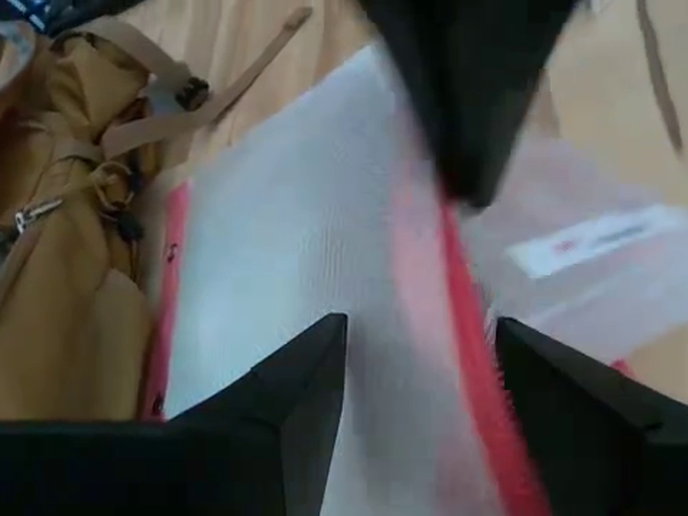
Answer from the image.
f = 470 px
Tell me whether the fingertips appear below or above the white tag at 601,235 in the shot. The fingertips appear below the white tag at 601,235 in the shot.
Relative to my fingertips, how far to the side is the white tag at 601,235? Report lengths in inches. 3.6 inches right.
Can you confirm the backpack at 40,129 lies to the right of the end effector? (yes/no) No.
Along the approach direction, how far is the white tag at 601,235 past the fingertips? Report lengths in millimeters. About 101 millimeters along the axis.
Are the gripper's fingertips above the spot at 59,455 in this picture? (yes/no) Yes.
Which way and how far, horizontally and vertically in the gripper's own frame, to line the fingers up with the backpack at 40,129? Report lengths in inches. It's 9.4 inches left and 1.3 inches up in the gripper's frame.
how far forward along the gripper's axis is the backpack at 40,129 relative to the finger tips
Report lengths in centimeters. The backpack at 40,129: 23.1 centimeters.
